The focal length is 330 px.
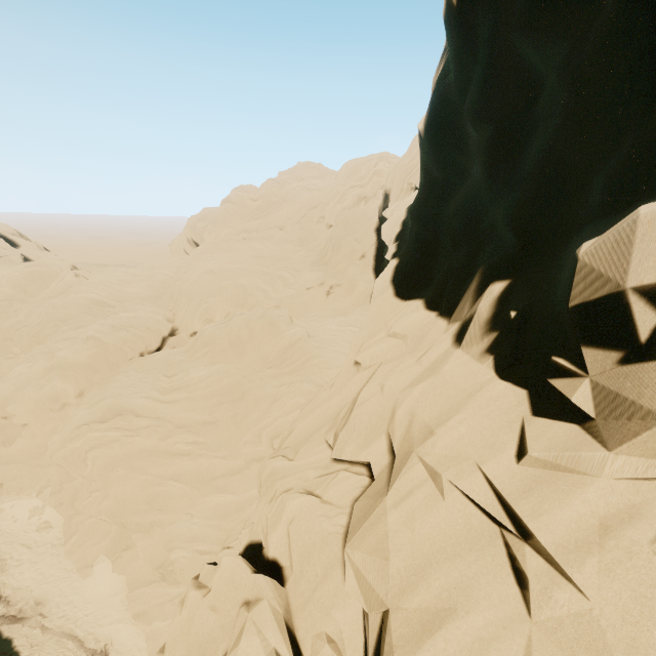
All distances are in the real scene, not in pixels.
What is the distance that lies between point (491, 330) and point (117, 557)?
86.9ft

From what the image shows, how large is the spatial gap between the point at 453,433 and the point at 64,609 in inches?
1083

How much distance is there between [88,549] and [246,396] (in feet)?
47.3

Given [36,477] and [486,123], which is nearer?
[486,123]

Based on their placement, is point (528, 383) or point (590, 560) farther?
point (528, 383)

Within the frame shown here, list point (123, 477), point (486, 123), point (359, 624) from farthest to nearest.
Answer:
point (123, 477) → point (486, 123) → point (359, 624)

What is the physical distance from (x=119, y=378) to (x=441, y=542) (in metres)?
26.9

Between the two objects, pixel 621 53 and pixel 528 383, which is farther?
pixel 528 383

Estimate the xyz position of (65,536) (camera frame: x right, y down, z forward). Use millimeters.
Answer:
(-18661, 14805, 23281)

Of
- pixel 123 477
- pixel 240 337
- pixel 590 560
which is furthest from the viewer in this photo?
pixel 240 337

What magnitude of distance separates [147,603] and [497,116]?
26976 millimetres

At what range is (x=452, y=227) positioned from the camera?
7.77 m

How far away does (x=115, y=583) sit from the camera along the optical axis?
20094 mm

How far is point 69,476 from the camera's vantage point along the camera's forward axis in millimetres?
22578

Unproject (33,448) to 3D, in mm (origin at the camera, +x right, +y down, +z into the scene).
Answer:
(-24258, 9914, 27000)

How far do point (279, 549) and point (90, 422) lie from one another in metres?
21.0

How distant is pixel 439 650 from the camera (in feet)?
10.5

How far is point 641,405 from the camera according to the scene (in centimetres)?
292

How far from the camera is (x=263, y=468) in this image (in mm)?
8531

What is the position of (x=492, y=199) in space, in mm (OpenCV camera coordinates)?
(3147, -2460, 6273)

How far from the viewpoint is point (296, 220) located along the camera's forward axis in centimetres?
3559

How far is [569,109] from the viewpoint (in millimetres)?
3961

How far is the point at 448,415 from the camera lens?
5.05 meters
